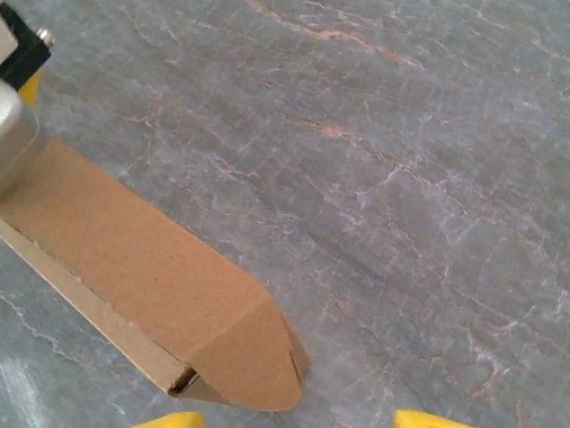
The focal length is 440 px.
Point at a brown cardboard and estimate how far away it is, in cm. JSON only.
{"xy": [190, 318], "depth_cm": 12.4}
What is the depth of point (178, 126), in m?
0.356
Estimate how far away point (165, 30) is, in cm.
40.2
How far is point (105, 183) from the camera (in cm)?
14.0
